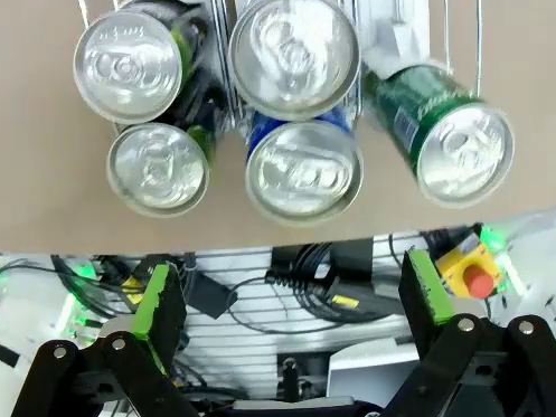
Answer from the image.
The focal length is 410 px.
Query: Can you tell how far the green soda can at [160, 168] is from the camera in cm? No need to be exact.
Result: 20
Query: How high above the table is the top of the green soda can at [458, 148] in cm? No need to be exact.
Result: 14
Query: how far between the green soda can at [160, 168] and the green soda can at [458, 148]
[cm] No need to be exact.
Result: 14
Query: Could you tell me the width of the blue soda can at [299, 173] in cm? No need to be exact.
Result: 5
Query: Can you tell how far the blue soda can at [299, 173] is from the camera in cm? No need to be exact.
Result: 18
